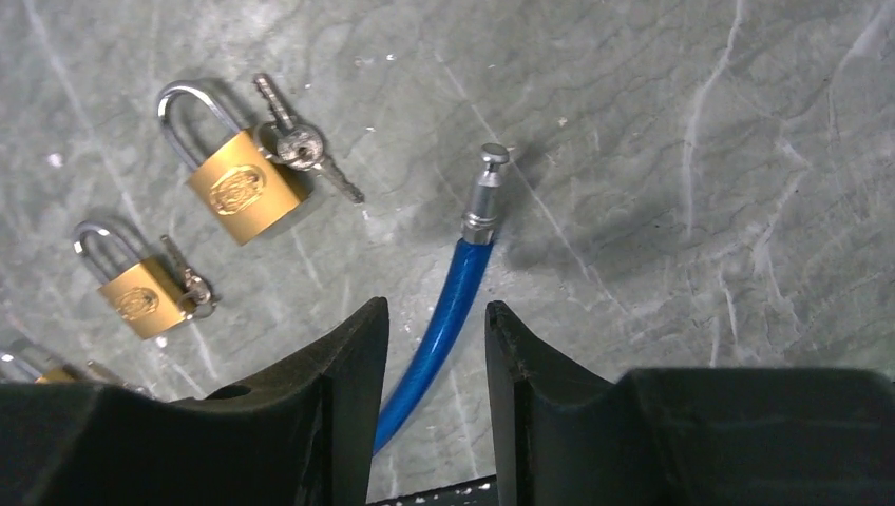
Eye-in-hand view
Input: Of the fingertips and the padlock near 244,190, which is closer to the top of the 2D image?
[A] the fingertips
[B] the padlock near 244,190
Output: B
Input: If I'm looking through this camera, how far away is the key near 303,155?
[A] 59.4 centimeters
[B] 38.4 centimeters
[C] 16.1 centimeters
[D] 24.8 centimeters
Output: C
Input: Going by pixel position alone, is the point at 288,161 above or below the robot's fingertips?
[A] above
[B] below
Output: A
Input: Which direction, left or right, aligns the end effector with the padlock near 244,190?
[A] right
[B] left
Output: B
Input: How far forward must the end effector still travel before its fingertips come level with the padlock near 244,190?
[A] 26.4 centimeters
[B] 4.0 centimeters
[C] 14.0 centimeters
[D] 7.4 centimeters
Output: B
